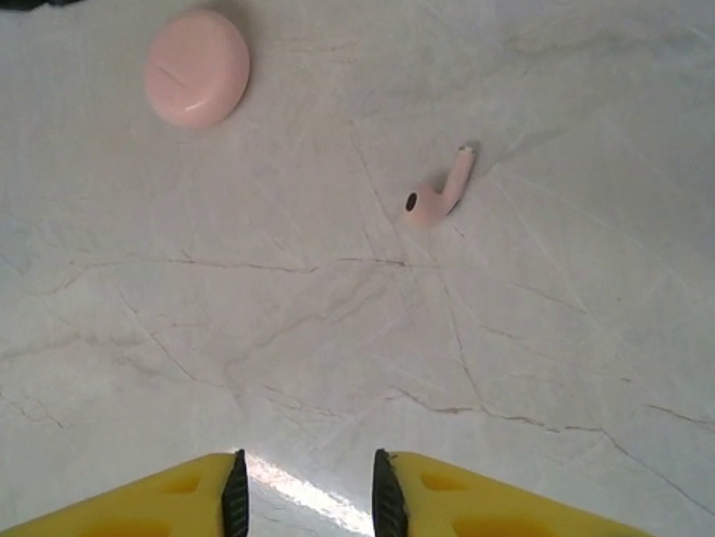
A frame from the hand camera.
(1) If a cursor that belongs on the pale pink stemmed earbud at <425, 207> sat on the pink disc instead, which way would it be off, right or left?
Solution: left
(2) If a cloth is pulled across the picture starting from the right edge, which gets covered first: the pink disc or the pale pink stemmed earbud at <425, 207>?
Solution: the pale pink stemmed earbud
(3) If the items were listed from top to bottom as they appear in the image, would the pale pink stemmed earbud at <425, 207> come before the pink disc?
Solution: no
